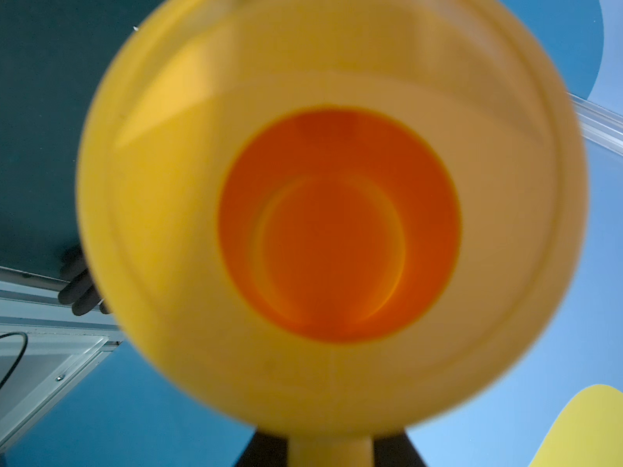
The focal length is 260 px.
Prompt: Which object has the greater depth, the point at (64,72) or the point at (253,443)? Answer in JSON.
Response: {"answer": "point at (64,72)"}

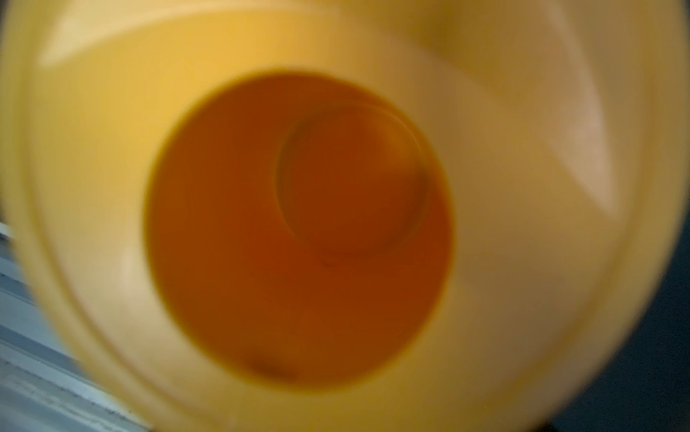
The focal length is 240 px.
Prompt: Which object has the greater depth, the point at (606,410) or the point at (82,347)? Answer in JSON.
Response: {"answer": "point at (606,410)"}

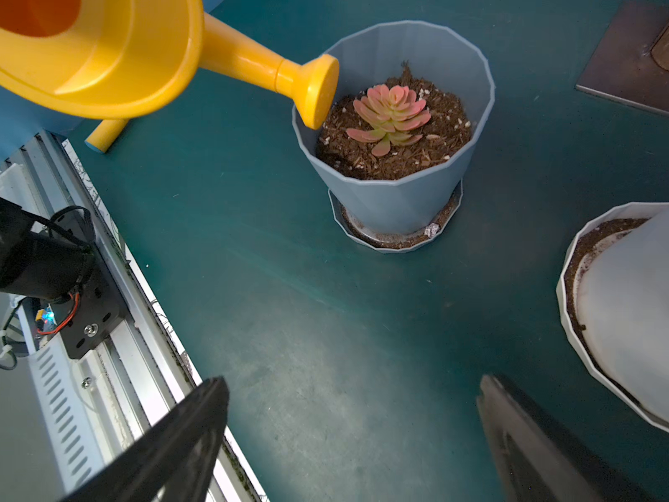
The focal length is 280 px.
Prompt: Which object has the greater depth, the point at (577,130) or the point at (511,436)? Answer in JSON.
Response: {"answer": "point at (577,130)"}

